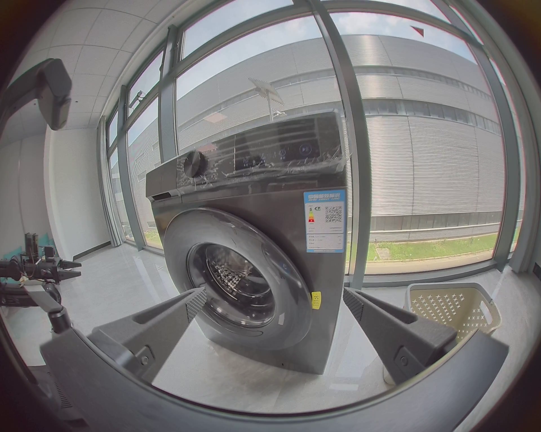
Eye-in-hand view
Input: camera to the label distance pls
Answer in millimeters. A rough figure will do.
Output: ~234 mm
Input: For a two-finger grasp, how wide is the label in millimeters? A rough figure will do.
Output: ~67 mm
